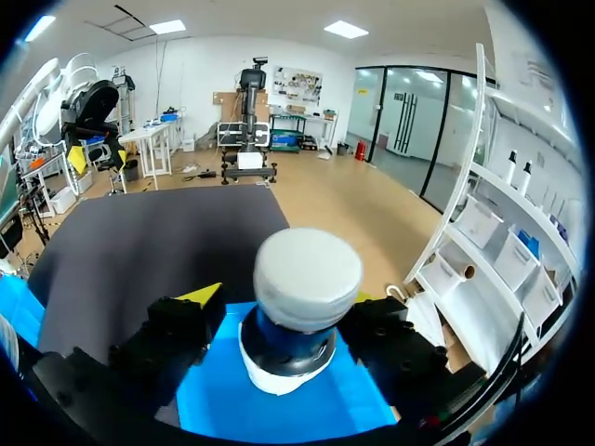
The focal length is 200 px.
How far is point column 211, row 90 to the bottle at pixel column 307, row 275? [centimeters] Reply in plain English.
I get 417 cm.
Find the distance between the dark table at pixel column 140, row 233 and point column 210, row 136. [centimeters] Reply in plain English.
366 cm or so.
Tell me the distance from the viewpoint to the dark table at pixel column 140, row 233. [centimeters] Reply in plain English.
It's roughly 34 cm from the lens.
i need the depth for the bottle at pixel column 307, row 275
[centimeters] Reply in plain English.
Roughly 6 cm.
Can you estimate how far point column 361, row 248 is from point column 143, row 145? [centimeters] Reply in plain English.
The distance is about 290 cm.
Hey, which is nearer the camera, point column 271, row 143 or point column 135, row 305? Reply in plain English.
The closer one is point column 135, row 305.
